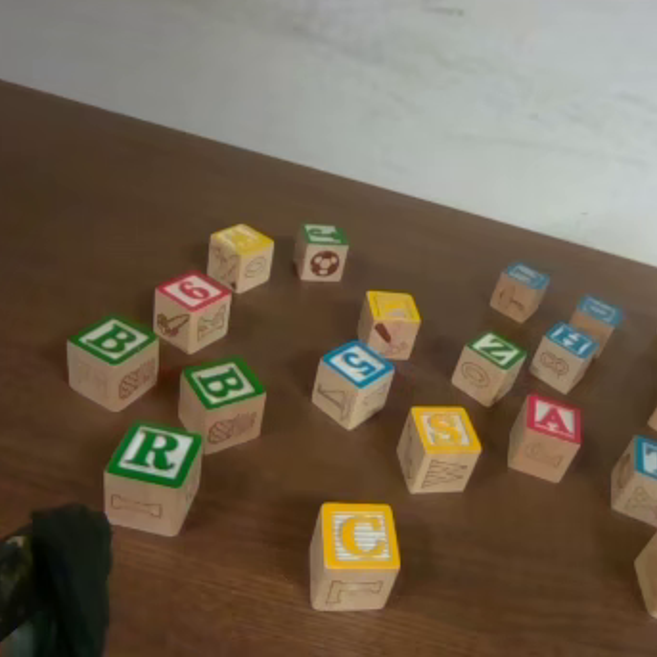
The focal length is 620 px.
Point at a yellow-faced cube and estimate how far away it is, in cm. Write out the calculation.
Pixel: (353, 544)
Opposite edges: (355, 504), (355, 610)
Span in the image = 610 - 504 = 106 px
Actual span ≈ 4.1 cm
Depth = focal length * actual span / span in the image = 620 * 4.1 / 106 = 24.0 cm
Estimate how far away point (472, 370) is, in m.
0.38
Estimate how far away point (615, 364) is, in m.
0.46
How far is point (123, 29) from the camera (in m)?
0.55
